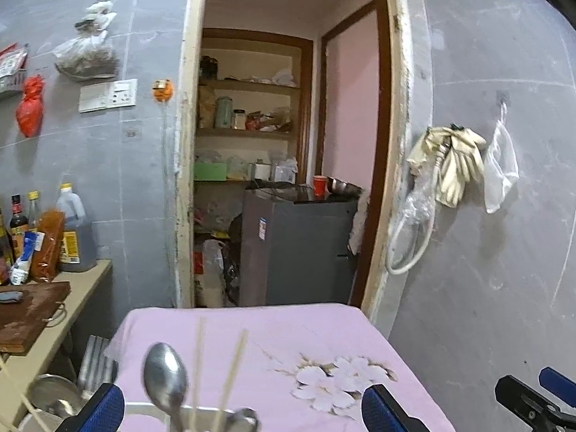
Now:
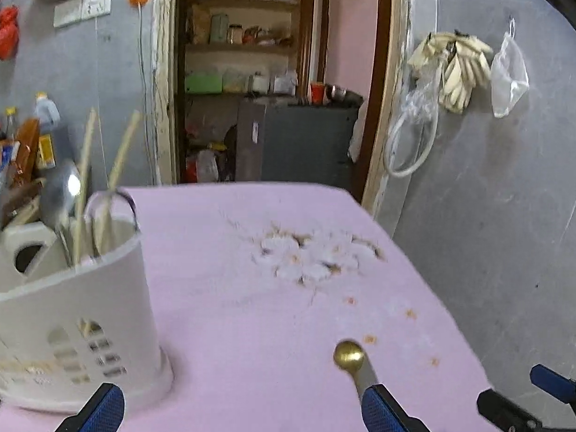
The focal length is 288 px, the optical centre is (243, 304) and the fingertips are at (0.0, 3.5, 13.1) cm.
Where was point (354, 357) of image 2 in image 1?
out of view
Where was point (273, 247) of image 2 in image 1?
[306, 380]
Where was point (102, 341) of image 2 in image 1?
out of view
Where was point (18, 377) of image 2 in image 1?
out of view
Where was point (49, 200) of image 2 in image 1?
[150, 375]
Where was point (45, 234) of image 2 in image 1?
[156, 412]
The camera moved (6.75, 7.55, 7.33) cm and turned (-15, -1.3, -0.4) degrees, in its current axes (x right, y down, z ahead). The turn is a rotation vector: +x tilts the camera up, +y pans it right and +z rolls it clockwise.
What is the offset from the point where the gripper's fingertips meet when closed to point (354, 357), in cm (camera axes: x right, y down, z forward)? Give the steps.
Match in image 1: out of view, so can't triangulate
Estimated depth ≈ 22.9 cm
Right of the camera ≈ 9.5 cm
Down from the camera ≈ 4.5 cm
Offset = (right, down, depth) − fingertips = (9.5, 4.5, 22.9) − (0.0, 3.5, 13.1) = (9.5, 1.0, 9.8) cm
Between the fingers? no
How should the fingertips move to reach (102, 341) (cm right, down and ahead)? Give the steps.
Match in image 1: out of view, so can't triangulate
Estimated depth ≈ 14.6 cm
Right of the camera ≈ -7.9 cm
Down from the camera ≈ 2.0 cm
Offset = (right, down, depth) − fingertips = (-7.9, 2.0, 14.6) − (0.0, 3.5, 13.1) = (-7.9, -1.5, 1.5) cm
Between the fingers? no
